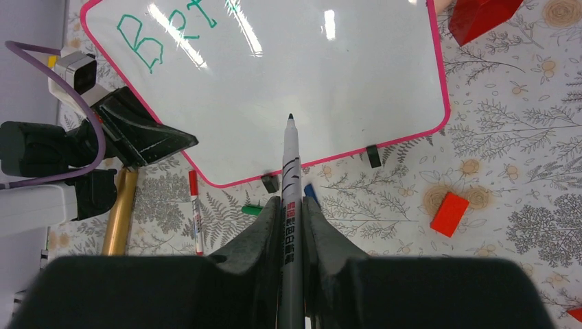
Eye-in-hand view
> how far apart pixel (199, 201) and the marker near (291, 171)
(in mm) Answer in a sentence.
The estimated distance from the marker near (291, 171) to pixel (199, 201) is 390 mm.
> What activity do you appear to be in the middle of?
I seem to be working at a whiteboard, probably writing on it or wiping it.
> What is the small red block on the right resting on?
The floral-patterned table covering
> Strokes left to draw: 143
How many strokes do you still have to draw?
143 strokes
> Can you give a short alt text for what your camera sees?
A robot gripper reaches over a tabletop, with another robot arm at the left.
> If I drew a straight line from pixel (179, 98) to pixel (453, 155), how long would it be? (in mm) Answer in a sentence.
The real-world distance between pixel (179, 98) and pixel (453, 155) is approximately 349 mm.
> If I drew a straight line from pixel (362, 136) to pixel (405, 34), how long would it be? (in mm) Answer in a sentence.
Going straight from pixel (362, 136) to pixel (405, 34) covers 128 mm.
